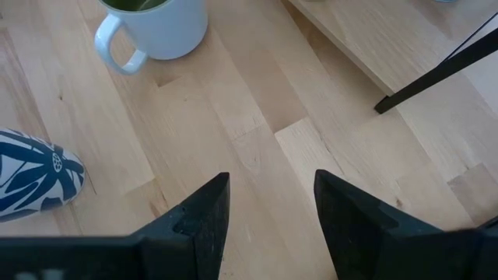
> How much distance separates the camera from the blue-patterned mug at (x=42, y=170)? Answer in cm. No need to be exact.
~22 cm
> By how much, and which way, is the blue-patterned mug at (x=42, y=170) off to the side of the gripper? Answer in cm. No need to be exact.
19 cm to the left
